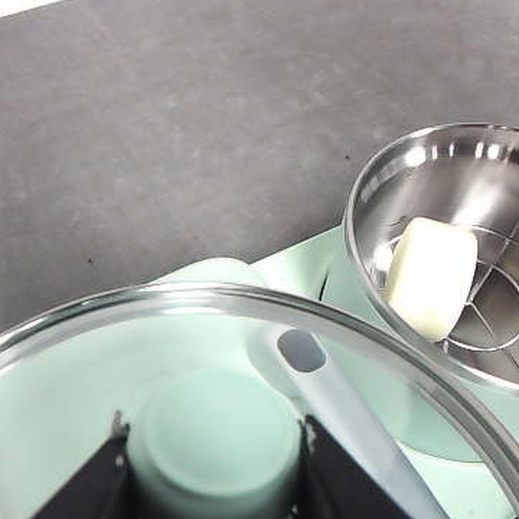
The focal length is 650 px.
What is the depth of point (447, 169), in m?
0.353
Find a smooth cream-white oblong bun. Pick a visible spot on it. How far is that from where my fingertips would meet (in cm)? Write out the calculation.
Where the fingertips would meet: pixel (216, 418), depth ≈ 13.3 cm
Smooth cream-white oblong bun: pixel (431, 277), depth ≈ 32.7 cm
Forward = object depth − fingertip depth = 32.7 − 13.3 = 19.4 cm
Right of the fingertips ≈ 10.7 cm
Down from the fingertips ≈ -3.1 cm
Distance = √(forward² + right² + down²) = √(19.4² + 10.7² + (-3.1)²) = 22.4 cm
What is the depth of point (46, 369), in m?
0.176
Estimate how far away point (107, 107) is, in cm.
54.8
